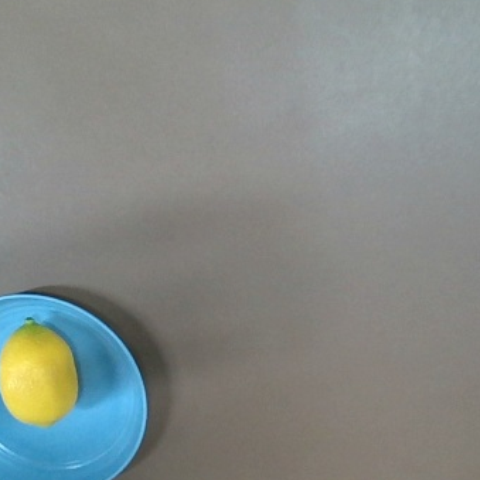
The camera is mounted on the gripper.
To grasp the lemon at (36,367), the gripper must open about 7.5 centimetres.
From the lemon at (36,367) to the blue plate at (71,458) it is 12.0 centimetres.
